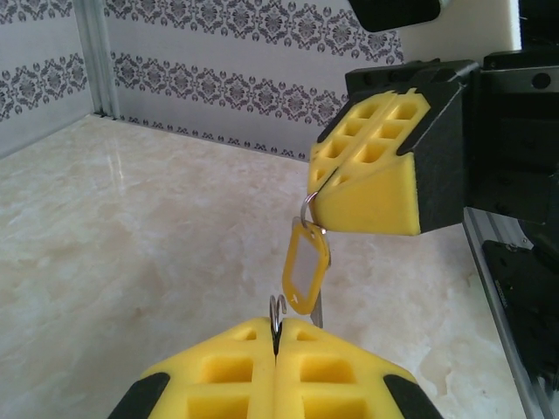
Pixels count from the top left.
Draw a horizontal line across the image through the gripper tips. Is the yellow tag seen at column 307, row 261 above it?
yes

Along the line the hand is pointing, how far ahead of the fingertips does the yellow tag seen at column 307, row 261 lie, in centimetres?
about 4.4cm

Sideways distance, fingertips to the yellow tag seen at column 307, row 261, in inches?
right: 0.5in

